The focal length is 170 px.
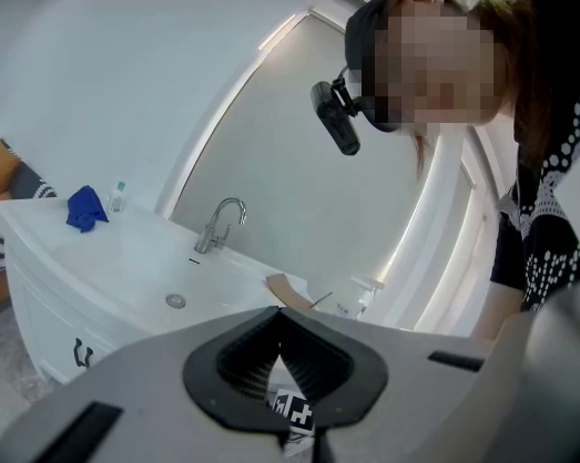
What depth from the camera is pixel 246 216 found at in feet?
2.832

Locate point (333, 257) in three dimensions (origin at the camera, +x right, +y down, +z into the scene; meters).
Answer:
(0.284, 0.171, 1.082)

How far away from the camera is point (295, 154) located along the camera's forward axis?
87.5cm

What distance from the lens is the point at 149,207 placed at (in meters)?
0.569

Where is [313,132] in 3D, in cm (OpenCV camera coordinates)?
(14.0, -57.1, 87.8)

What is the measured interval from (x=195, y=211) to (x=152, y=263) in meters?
0.439

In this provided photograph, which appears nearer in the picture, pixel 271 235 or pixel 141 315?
pixel 141 315

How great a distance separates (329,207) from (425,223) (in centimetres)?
87.3

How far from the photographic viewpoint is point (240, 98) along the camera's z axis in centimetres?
73.2

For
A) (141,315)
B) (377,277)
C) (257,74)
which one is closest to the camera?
(141,315)

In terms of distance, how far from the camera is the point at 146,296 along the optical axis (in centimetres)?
27.7

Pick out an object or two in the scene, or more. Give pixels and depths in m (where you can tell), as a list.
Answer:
- crumpled blue cloth (85,209)
- chrome tap (205,240): 0.594 m

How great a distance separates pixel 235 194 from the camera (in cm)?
82.5

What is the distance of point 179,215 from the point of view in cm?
75.6

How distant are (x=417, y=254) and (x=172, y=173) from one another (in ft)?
5.404

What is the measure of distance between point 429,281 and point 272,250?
5.799ft

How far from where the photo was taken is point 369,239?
1152 millimetres

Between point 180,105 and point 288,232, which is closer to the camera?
point 180,105
